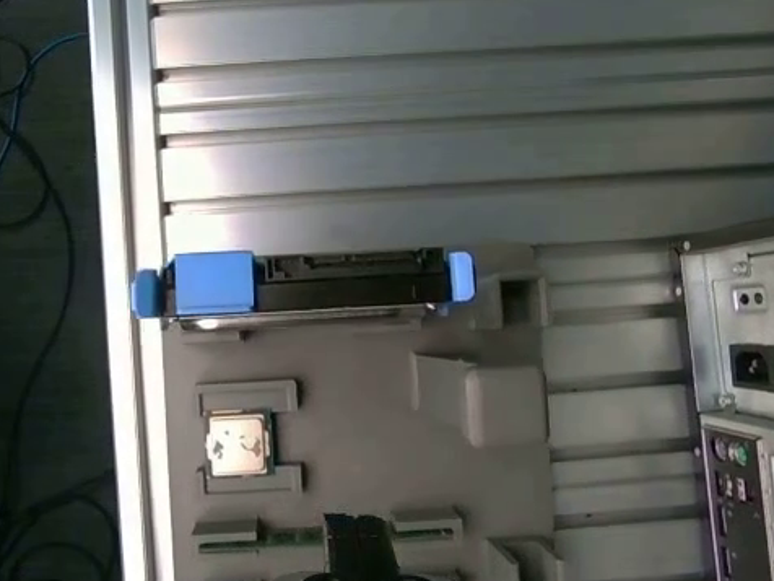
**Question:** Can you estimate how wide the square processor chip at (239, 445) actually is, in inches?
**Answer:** 1.5 inches

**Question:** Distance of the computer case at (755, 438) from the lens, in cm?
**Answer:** 32.1 centimetres

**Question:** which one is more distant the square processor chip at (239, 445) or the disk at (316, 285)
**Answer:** The square processor chip

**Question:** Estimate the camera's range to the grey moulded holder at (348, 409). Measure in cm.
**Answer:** 36.7 centimetres

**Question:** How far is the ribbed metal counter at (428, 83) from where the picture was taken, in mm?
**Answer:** 382 millimetres

